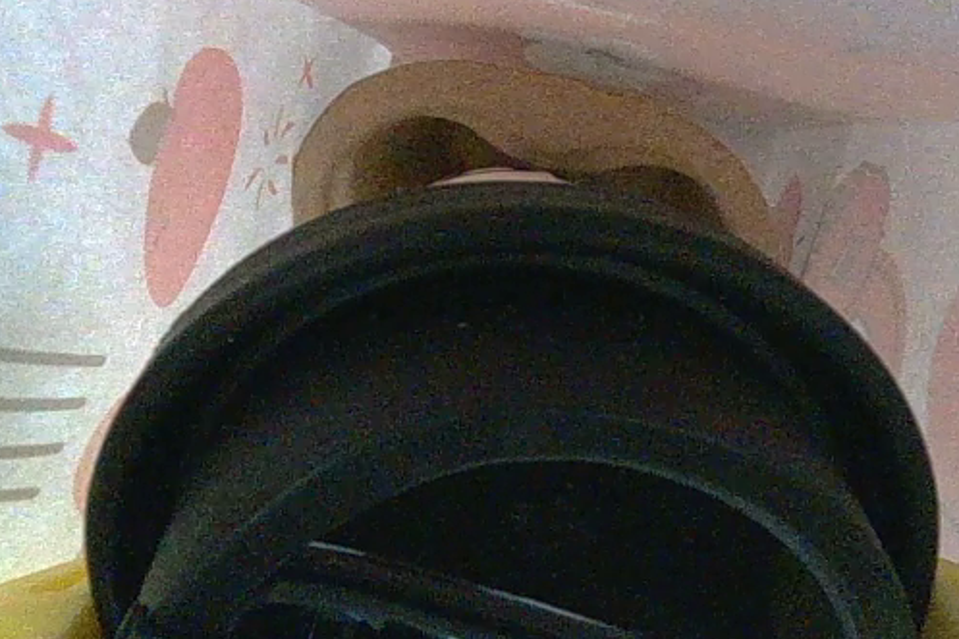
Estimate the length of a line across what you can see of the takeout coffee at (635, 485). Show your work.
Real span ~ 8.8 cm
Edges: (91, 485), (934, 485)
Apparent span = 934 - 91 = 843 px
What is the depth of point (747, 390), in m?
0.07
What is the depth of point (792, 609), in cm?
7.6
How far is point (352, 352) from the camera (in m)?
0.07
